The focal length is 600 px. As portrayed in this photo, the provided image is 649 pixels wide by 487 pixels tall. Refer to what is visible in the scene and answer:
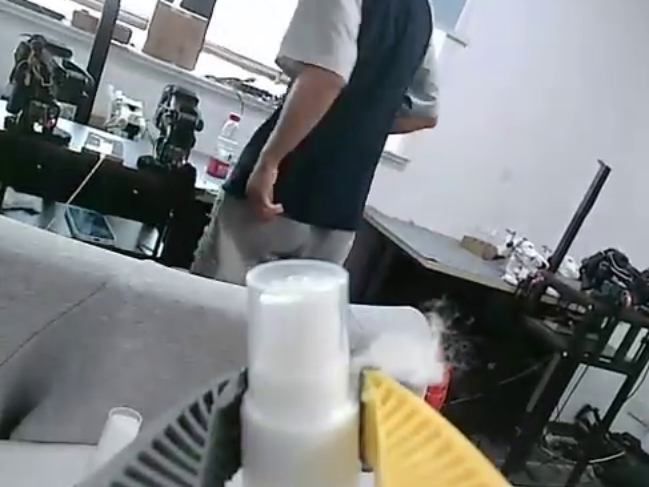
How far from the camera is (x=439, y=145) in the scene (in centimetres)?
193.9

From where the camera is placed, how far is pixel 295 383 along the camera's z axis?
10.4 centimetres

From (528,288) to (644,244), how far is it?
644 mm

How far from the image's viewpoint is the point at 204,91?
180.4 centimetres

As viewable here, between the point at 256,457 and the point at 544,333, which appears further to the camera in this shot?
the point at 544,333

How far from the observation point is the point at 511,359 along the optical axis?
1.648 meters

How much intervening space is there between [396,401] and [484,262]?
1609 millimetres

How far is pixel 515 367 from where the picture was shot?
5.375ft

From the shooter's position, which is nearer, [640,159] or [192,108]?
[192,108]

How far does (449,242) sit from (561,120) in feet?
2.049

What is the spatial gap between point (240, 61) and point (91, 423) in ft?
5.065

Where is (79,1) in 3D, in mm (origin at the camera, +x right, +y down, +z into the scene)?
(-726, -716, 1780)

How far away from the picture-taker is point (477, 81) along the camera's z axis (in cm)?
191.2

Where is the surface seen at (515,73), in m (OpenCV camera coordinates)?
(0.596, -0.532, 1.928)

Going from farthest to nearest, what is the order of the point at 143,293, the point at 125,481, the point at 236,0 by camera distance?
the point at 236,0 → the point at 143,293 → the point at 125,481

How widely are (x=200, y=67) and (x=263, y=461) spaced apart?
6.018ft

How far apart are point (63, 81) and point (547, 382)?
4.156 feet

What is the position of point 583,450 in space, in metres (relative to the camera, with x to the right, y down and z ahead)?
(0.710, 0.570, 1.686)

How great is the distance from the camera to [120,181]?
3.948 feet

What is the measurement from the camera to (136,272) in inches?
16.70

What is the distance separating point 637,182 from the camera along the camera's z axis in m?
1.979

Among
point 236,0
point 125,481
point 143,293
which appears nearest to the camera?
point 125,481

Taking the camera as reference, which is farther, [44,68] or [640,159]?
[640,159]
